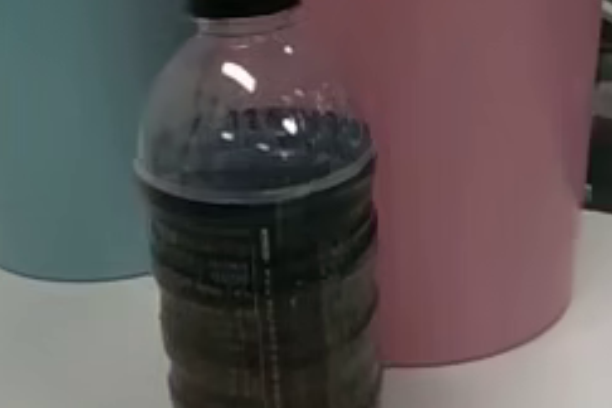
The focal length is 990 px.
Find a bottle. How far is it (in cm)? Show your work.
Pixel: (258, 192)
Endpoints: (151, 230), (373, 222)
Size in the image = √((373 − 151)² + (230 − 222)²) = 222 px
Actual size ≈ 6.2 cm
Depth = focal length × actual size ÷ size in the image = 990 × 6.2 ÷ 222 = 27.6 cm
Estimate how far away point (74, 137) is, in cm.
43.2
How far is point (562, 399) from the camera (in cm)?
36.6
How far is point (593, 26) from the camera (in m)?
0.36
